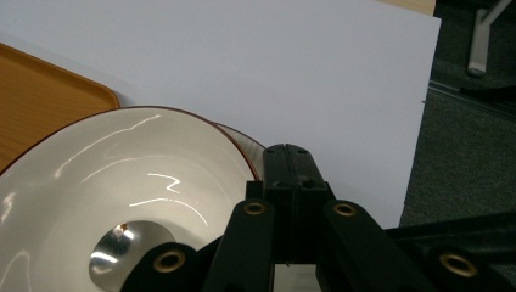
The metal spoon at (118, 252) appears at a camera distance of 0.14 meters.
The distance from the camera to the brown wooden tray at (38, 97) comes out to 0.22 meters.
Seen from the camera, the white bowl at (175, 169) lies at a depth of 0.14 meters.
